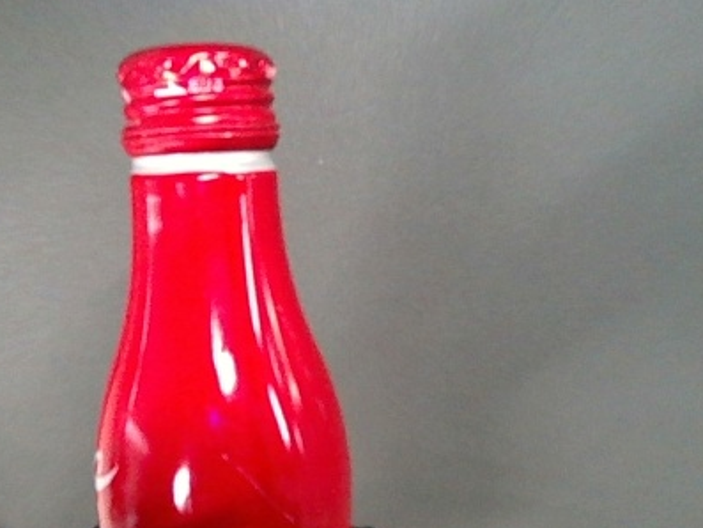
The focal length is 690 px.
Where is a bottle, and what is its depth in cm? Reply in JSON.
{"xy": [222, 466], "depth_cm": 10.9}
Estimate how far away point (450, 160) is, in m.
0.25
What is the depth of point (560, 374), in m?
0.27
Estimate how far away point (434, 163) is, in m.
0.25
